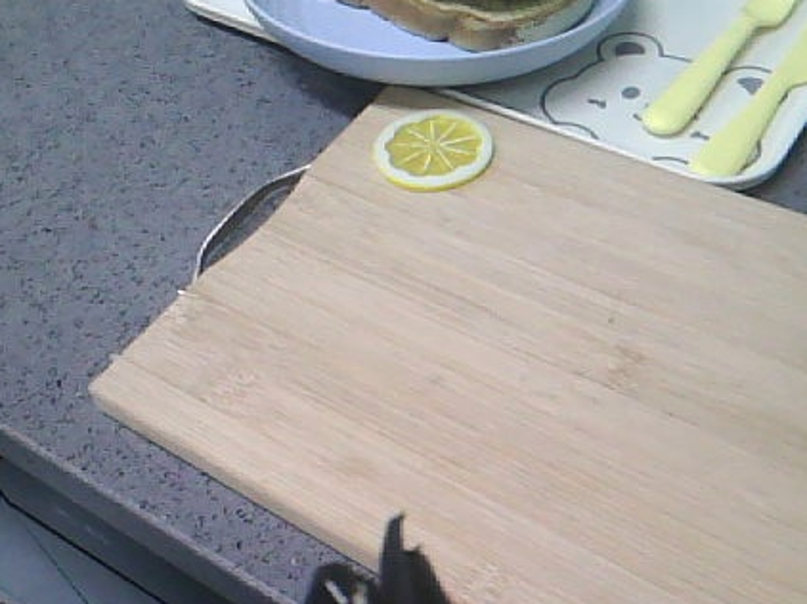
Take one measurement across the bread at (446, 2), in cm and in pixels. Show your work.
Physical span ≈ 13.7 cm
Edges: (344, 2), (591, 4)
Span in pixels = sqrt((591 - 344)^2 + (4 - 2)^2) = 247 px
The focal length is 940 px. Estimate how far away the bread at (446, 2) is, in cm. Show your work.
Depth = focal length * physical span / span in pixels = 940 * 13.7 / 247 = 52.1 cm
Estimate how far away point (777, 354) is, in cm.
37.4
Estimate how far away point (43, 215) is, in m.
0.489
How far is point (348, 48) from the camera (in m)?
0.477
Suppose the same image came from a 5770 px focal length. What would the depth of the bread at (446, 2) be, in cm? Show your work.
Depth = focal length * physical span / span in pixels = 5770 * 13.7 / 247 = 320.0 cm
